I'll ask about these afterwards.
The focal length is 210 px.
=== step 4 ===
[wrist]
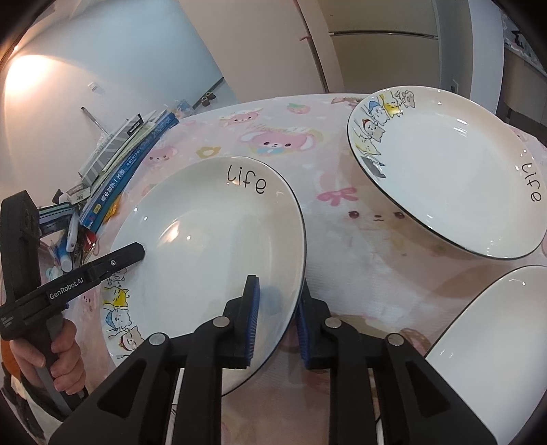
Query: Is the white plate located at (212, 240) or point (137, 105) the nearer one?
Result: The white plate located at (212, 240).
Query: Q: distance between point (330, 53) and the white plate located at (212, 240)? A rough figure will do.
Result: 127 cm.
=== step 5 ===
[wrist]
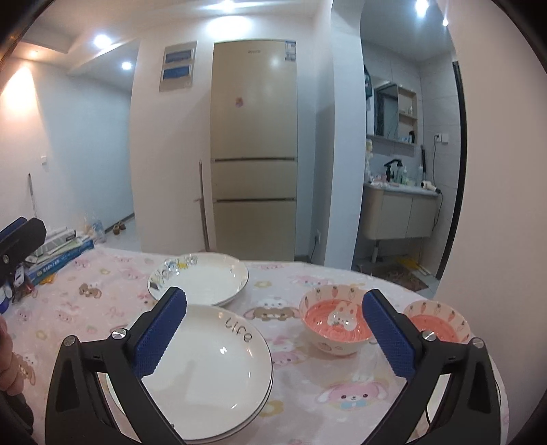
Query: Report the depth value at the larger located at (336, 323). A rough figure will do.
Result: 29 cm.
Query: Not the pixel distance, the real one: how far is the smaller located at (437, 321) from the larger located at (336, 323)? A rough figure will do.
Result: 17 cm.
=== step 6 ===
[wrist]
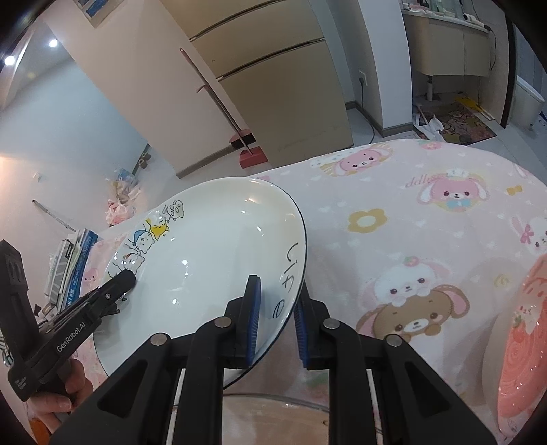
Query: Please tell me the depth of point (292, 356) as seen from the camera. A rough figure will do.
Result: 14 cm.
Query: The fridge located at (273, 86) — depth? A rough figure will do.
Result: 80 cm.
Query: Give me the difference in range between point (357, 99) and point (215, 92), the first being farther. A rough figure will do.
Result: 26 cm.
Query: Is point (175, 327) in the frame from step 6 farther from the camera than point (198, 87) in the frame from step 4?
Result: No.
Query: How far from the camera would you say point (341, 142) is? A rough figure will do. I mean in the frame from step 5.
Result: 124 cm.
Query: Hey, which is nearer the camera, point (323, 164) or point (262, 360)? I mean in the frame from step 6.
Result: Point (262, 360).
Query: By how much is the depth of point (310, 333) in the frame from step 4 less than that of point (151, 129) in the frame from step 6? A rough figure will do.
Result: 128 cm.
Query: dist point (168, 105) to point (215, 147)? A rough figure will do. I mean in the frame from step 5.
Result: 86 cm.
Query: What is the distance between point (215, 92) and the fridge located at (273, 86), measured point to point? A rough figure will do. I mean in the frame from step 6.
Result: 43 cm.
